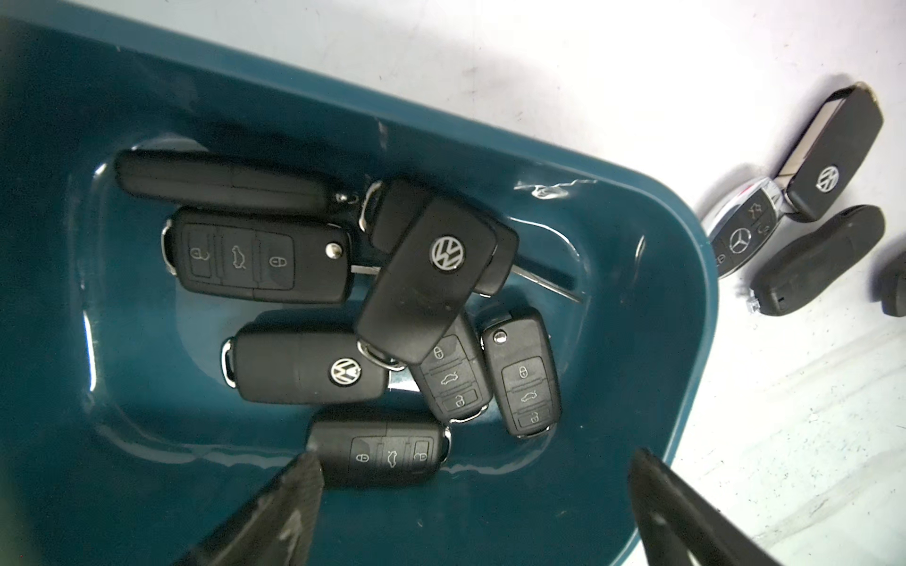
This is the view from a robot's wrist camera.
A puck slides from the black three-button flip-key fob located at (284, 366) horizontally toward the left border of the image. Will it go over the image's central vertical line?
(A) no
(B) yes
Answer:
A
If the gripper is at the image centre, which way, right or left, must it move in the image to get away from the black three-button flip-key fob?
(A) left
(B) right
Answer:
B
